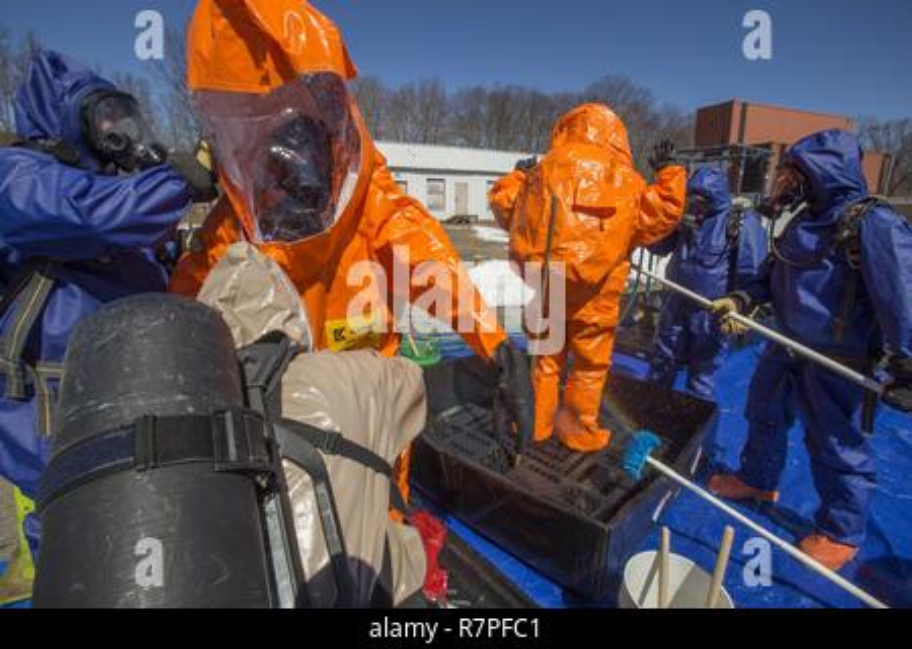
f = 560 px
In this image, the depth of the white plastic bucket is roughly 1.52 meters.
The spot at 615,205 appears at a camera distance of 1.87 meters.
The straight-line distance between the white plastic bucket at 679,585 and the spot at 811,258 is 1.13 meters.
